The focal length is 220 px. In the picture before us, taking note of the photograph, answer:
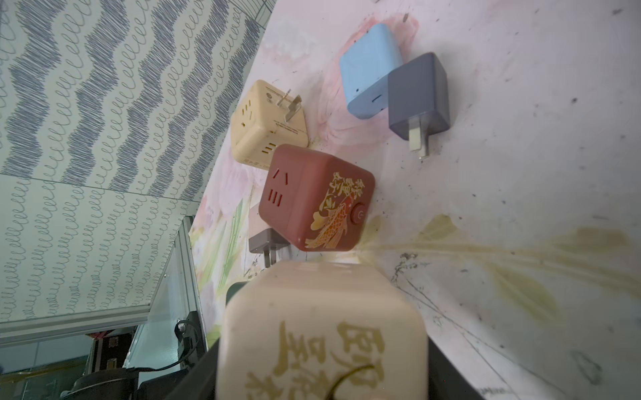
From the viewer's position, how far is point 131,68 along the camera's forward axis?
32.9 centimetres

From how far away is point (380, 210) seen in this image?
0.16 metres

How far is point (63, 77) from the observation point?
0.30 meters

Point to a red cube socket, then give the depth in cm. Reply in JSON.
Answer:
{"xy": [315, 197], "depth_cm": 12.9}

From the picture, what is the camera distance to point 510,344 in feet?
0.34

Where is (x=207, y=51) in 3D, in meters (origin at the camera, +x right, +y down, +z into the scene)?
(-0.179, -0.220, 0.366)

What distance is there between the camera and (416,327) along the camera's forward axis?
0.06 meters

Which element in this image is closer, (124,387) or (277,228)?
(277,228)

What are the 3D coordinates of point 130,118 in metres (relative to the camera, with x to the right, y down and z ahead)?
(-0.300, -0.116, 0.360)

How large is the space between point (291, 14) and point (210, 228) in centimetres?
32.8

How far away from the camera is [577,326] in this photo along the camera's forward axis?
0.09m

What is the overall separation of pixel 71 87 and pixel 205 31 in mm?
197

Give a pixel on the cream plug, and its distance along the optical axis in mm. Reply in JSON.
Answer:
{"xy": [322, 329], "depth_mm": 58}

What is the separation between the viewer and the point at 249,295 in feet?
0.20

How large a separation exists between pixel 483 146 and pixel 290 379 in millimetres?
134

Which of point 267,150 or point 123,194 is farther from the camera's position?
point 123,194

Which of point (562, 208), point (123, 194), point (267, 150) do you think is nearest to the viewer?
point (562, 208)

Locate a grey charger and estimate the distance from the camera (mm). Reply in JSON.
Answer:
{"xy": [420, 94], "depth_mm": 122}

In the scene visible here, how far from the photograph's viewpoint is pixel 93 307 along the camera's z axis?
0.51 m

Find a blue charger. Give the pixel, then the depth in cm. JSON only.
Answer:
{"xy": [370, 69], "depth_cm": 15.1}

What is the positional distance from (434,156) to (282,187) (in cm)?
9.8

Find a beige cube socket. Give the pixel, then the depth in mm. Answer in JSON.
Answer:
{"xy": [267, 121], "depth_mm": 194}
